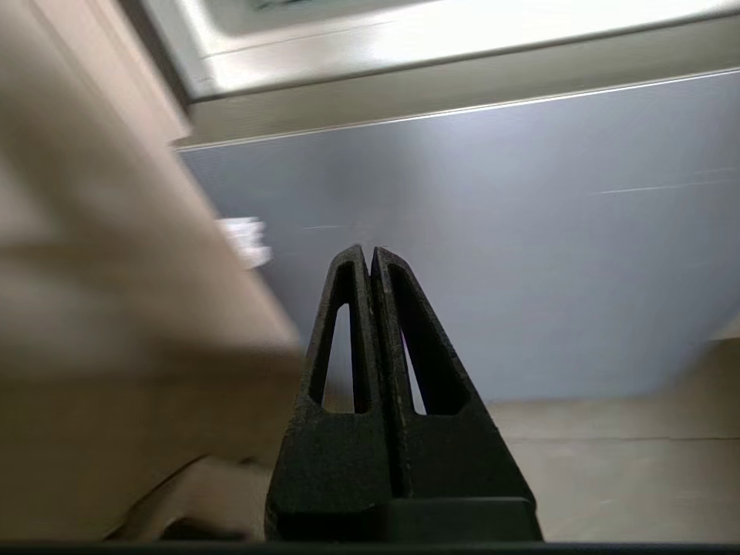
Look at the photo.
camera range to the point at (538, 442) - 99.4 cm
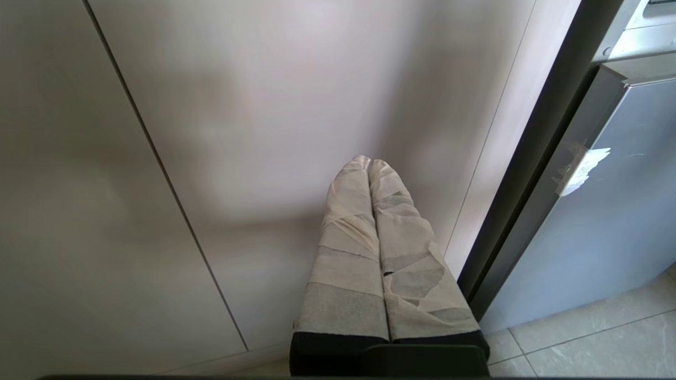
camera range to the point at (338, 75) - 42.5 cm
